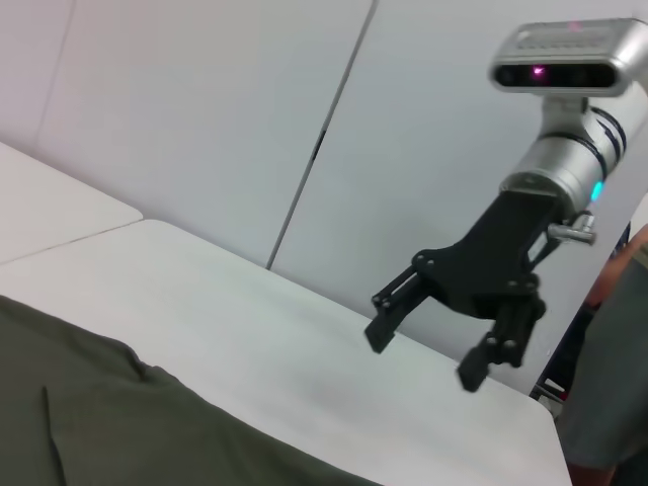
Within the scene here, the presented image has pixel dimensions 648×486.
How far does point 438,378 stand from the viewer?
2.434ft

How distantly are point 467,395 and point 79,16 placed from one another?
707 millimetres

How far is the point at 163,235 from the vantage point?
81.9cm

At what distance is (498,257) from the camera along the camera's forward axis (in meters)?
0.41

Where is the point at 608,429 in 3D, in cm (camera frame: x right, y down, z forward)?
(54.0, 34.1, 115.8)

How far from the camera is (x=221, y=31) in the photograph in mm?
807

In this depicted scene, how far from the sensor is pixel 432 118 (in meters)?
0.77

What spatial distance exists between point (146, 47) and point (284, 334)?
1.443 feet

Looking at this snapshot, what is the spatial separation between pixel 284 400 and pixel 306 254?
1.035ft

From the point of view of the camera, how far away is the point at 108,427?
0.42 meters

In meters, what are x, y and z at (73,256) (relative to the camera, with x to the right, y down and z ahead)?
(-0.259, 0.011, 0.662)

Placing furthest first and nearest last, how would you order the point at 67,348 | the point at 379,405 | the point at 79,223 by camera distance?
the point at 79,223 → the point at 379,405 → the point at 67,348

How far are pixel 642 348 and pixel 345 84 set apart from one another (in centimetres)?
75.3

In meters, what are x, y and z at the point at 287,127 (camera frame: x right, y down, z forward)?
(-0.040, -0.158, 0.815)

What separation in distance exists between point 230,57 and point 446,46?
0.28 metres

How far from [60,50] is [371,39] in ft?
1.42

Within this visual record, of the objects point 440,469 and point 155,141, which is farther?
point 155,141

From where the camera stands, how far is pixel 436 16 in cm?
74.5

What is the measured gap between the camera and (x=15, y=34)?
87.1cm

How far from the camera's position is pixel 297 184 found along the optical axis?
82.9cm

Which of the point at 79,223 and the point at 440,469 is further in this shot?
the point at 79,223

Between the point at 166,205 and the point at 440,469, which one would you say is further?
the point at 166,205

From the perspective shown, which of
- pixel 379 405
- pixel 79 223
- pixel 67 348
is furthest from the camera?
pixel 79 223
